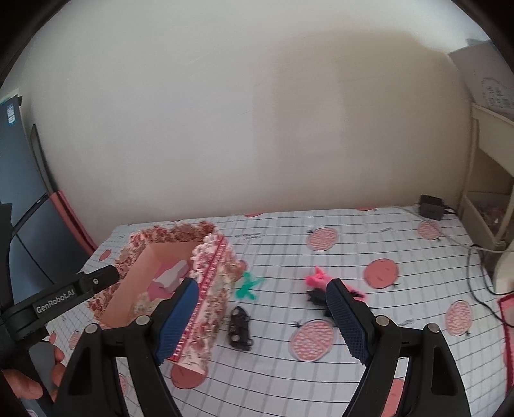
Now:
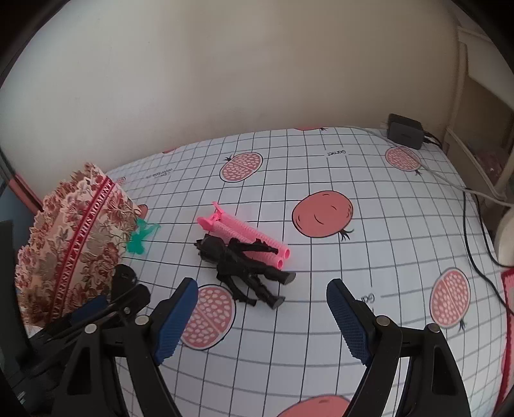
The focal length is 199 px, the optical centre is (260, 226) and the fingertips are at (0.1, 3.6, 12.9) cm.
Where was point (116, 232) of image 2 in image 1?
[227, 280]
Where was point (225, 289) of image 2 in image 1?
[327, 322]
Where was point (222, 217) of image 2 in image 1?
[324, 276]
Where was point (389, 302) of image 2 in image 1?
[420, 323]
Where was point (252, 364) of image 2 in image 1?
[347, 365]
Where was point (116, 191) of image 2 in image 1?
[229, 248]
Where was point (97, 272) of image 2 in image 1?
[214, 311]
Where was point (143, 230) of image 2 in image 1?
[250, 281]
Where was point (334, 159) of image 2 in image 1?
[385, 235]
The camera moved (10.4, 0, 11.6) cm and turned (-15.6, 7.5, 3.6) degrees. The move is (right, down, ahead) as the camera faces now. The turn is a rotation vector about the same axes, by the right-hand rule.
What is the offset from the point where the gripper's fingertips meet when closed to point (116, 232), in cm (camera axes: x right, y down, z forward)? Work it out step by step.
Same point in image 1: (227, 280)
Lens distortion: too large to triangulate
Estimated depth ≈ 22.8 cm
Right of the camera ≈ -20.5 cm
Down from the camera ≈ 0.8 cm
From the fingertips = (right, down, depth) - fingertips = (-20.5, 0.8, 22.8) - (0.1, 3.6, 12.9) = (-20.6, -2.8, 9.9) cm
Between the fingers? no
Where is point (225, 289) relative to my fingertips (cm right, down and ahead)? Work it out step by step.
Same point in image 1: (327, 322)
Lens distortion: too large to triangulate
Estimated depth ≈ 18.5 cm
Right of the camera ≈ -3.4 cm
Down from the camera ≈ 6.2 cm
From the fingertips = (right, down, depth) - fingertips = (-3.4, 6.2, 18.5) - (0.1, 3.6, 12.9) = (-3.5, 2.6, 5.6) cm
Between the fingers? no
